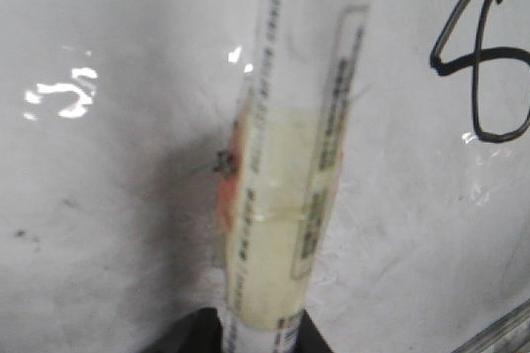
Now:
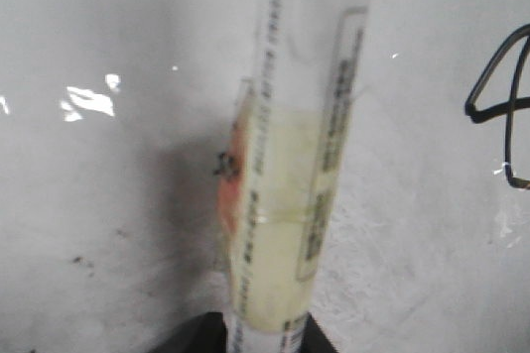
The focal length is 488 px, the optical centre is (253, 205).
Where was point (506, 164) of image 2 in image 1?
[474, 117]
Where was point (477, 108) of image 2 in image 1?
[443, 60]
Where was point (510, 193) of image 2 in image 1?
[479, 147]
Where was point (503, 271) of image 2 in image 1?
[475, 226]
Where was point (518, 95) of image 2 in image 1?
[483, 46]
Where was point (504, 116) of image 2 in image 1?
[470, 68]
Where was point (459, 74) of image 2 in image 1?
[422, 25]
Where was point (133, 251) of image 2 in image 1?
[88, 222]
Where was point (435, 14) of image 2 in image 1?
out of view
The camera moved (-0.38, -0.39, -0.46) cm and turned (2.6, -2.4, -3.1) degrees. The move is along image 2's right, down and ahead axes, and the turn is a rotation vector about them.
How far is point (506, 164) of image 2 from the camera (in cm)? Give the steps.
Match in image 1: (474, 117)
Lens distortion: small
Corrected for the turn = (474, 117) rotated by (-2.6, 2.4, 3.1) degrees = (501, 151)
Disparity in y = 151 − 164 = -13 px
Pixels from centre = 151 − 205 = -54 px
Depth = (focal length × move down − pixels from centre × move ahead) / disparity = (488 × (-0.39) − (-54) × (-0.46)) / (-13) = (-190.32 − 24.84) / (-13) = -215.16 / (-13) = 16.6 cm
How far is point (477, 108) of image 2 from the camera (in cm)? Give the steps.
Match in image 1: (443, 60)
Lens distortion: small
Corrected for the turn = (443, 60) rotated by (-2.6, 2.4, 3.1) degrees = (472, 92)
Disparity in y = 92 − 108 = -16 px
Pixels from centre = 92 − 205 = -113 px
Depth = (focal length × move down − pixels from centre × move ahead) / disparity = (488 × (-0.39) − (-113) × (-0.46)) / (-16) = (-190.32 − 51.98) / (-16) = -242.3 / (-16) = 15.1 cm
